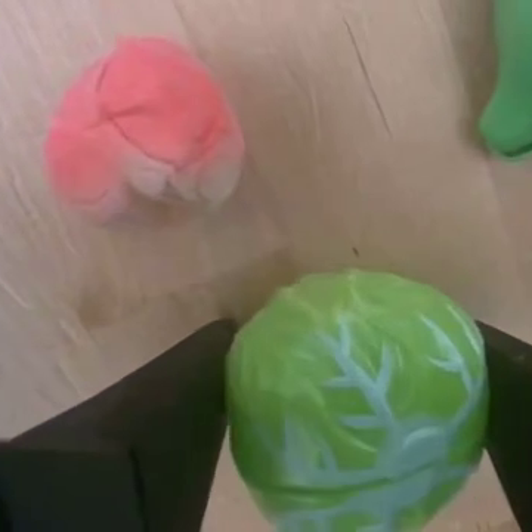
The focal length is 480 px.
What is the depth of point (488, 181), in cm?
10.4
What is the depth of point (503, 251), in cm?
10.9
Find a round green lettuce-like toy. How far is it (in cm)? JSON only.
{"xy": [359, 389], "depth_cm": 7.9}
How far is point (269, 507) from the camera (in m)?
0.085
